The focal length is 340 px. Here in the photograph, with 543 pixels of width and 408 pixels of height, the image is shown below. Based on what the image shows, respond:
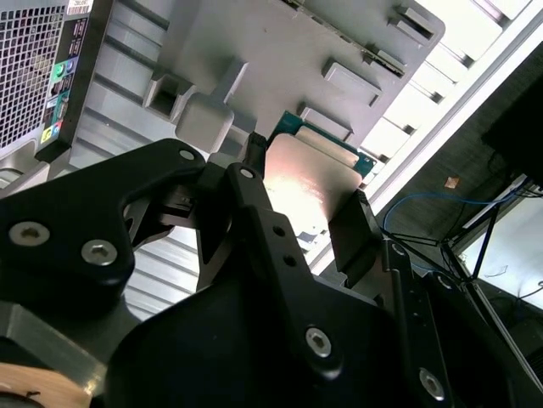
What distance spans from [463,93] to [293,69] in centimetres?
17.0

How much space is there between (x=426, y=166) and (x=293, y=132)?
1.304 meters

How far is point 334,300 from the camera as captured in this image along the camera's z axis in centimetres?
8.5

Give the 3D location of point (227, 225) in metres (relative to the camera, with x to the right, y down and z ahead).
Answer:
(-0.013, 0.007, 0.105)

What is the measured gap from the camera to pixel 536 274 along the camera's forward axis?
141.0cm

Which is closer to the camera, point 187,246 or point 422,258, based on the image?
point 187,246

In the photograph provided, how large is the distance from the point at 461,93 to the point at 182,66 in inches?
10.79

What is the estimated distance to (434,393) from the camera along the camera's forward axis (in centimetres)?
6.6

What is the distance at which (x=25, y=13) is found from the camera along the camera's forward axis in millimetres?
211

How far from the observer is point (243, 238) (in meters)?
0.089

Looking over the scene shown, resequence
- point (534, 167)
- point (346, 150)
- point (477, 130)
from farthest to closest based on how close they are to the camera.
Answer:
point (477, 130) → point (534, 167) → point (346, 150)

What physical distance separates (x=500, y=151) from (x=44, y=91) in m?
1.298

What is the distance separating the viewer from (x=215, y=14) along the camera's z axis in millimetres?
294

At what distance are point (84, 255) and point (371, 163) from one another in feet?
0.414

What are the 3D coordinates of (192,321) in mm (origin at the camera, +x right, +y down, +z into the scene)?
(-15, 23, 64)

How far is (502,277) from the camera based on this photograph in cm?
142.2

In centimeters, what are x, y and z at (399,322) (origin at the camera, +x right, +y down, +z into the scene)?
(3.1, 2.9, 8.1)

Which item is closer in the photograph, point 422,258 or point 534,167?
point 534,167

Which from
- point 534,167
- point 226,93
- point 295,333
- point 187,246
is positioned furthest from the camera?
point 534,167

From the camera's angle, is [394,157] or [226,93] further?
[394,157]

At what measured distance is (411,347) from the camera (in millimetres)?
75

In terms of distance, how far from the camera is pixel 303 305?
0.070 metres

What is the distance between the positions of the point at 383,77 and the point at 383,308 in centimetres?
27.8
